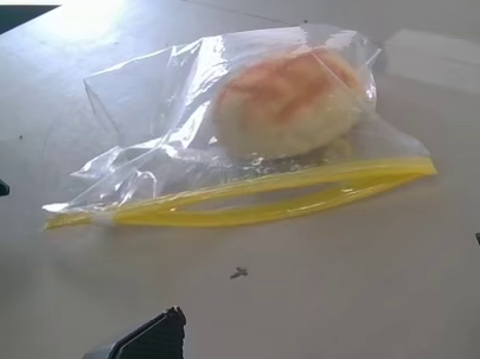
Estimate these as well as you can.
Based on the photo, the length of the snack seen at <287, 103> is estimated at 8.5 cm.
